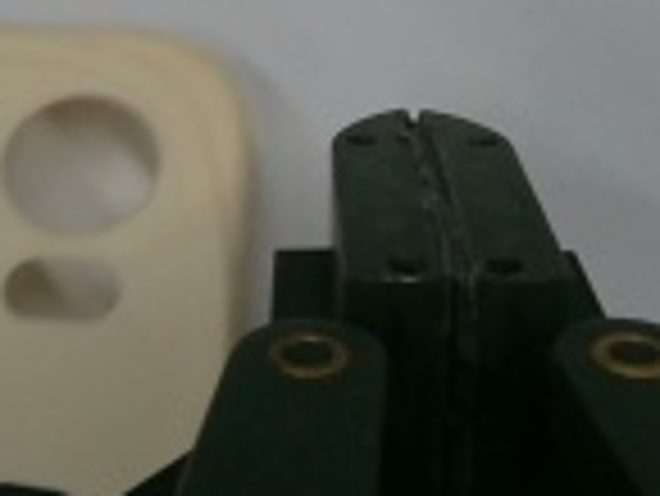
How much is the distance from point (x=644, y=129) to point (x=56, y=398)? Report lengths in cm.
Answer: I'd say 8.1 centimetres.
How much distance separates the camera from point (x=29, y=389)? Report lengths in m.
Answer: 0.091 metres, roughly.
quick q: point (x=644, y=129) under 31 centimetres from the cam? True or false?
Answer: true
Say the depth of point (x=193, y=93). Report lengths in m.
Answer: Maybe 0.127 metres.
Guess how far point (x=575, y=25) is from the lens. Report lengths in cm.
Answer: Point (x=575, y=25) sits about 13.4 centimetres away.
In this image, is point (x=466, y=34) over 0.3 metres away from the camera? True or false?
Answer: false
